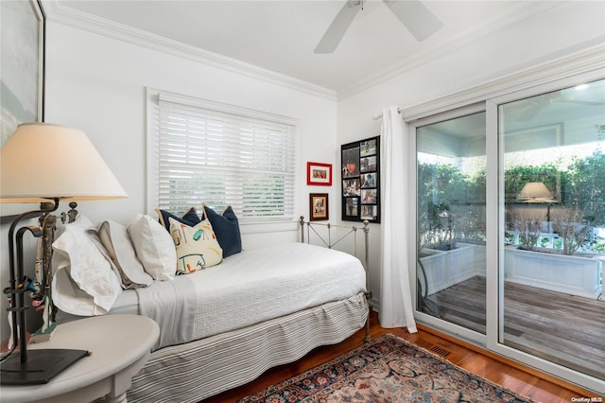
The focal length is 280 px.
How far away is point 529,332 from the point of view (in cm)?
207

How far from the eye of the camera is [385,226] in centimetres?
272

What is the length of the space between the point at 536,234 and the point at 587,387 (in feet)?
3.22

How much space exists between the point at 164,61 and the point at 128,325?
2219 millimetres

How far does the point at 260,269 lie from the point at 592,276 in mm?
2194

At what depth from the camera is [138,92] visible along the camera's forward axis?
2.34 meters

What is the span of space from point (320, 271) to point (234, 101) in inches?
74.1

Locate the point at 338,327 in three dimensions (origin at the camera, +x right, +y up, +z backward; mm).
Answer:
(287, -996, -2188)

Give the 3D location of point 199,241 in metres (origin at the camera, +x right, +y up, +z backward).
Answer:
(-0.79, -0.31, -2.14)

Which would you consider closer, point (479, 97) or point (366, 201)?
point (479, 97)

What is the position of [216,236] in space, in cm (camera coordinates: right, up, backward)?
(-74, -31, -240)

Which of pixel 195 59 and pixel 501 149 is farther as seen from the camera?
pixel 195 59

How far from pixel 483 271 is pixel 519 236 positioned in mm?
406

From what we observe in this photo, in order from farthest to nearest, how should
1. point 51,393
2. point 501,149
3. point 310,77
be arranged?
point 310,77 > point 501,149 > point 51,393

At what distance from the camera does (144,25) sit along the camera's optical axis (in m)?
2.21

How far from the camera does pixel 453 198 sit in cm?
254

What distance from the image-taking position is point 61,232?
1.41m

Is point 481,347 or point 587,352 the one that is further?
point 481,347

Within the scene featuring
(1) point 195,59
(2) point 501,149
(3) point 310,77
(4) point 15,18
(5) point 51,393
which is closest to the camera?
(5) point 51,393

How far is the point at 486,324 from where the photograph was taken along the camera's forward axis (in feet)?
7.40

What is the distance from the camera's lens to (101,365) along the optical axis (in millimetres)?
909

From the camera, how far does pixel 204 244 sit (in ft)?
7.06

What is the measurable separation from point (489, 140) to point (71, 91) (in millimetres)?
3246
